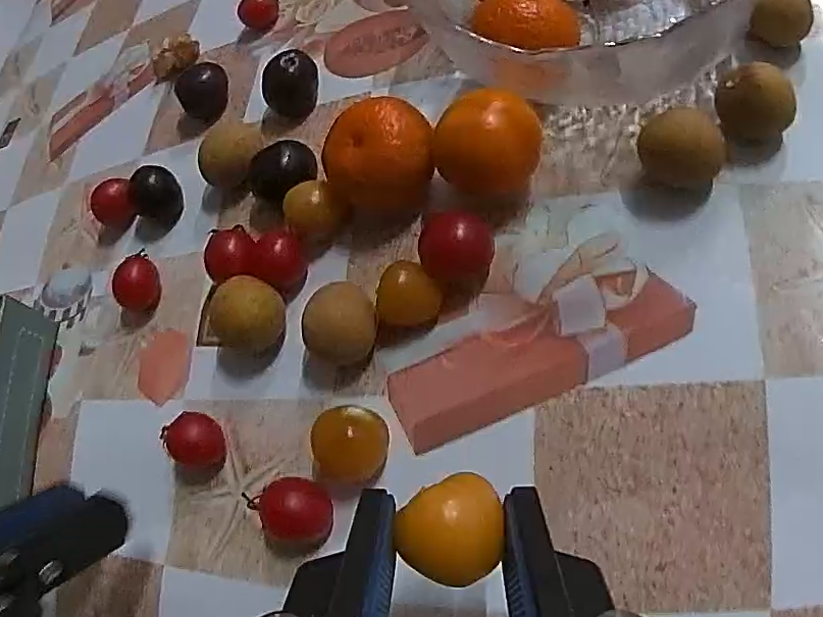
If you cut out the small orange fruit near (485,141) and the round brown fruit near (677,145) and pasted them in a row keeping their left-to-right order, which would be leftmost, the small orange fruit near (485,141) or the round brown fruit near (677,145)?
=> The small orange fruit.
After the wrist spins the camera 360 degrees about its viewing axis, where does the round brown fruit near (677,145) appear, right or left?
=> Right.
If an editor dragged the two together until they overlapped, respecting occlusion by depth, which of the yellow tomato near (451,527) or the round brown fruit near (677,145) would stay fully visible?
=> The yellow tomato.
If this photo were turned upside down, which would then appear higher in it: the yellow tomato near (451,527) or the small orange fruit near (485,141)?
=> The yellow tomato.
